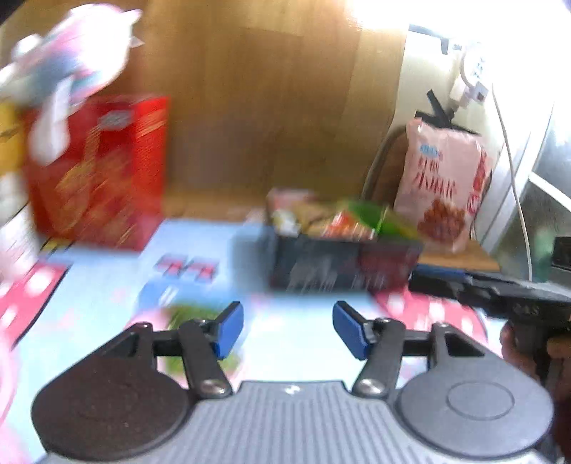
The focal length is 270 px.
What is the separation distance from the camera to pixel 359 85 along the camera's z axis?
14.19 inches

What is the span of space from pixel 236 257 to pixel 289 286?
0.09 m

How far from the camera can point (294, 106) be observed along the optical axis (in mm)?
369

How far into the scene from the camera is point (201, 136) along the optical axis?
1.213 ft

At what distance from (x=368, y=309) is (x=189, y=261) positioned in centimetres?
23.9

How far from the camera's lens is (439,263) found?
43.8 cm

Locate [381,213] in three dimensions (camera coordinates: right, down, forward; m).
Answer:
(0.146, -0.052, 0.416)

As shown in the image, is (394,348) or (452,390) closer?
(452,390)

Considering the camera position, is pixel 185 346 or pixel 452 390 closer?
pixel 452 390

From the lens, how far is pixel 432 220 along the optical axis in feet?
1.47

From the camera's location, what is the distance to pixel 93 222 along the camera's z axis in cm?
27.9

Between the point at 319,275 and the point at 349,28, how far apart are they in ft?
1.24

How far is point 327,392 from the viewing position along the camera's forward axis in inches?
2.24

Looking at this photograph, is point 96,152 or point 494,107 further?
point 494,107

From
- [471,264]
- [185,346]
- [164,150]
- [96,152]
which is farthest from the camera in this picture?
[471,264]

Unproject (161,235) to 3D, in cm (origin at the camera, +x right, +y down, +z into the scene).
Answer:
(-19.5, -1.4, 36.1)

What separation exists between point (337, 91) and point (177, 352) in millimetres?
410

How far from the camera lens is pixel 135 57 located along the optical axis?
10.65 inches

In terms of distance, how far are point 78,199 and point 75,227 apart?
0.151ft

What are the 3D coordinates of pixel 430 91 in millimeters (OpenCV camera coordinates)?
(272, -302, 407)

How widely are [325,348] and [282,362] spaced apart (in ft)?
0.17

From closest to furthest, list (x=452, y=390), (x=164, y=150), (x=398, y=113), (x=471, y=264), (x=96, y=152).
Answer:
(x=452, y=390)
(x=96, y=152)
(x=164, y=150)
(x=398, y=113)
(x=471, y=264)

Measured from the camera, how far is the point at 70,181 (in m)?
0.24
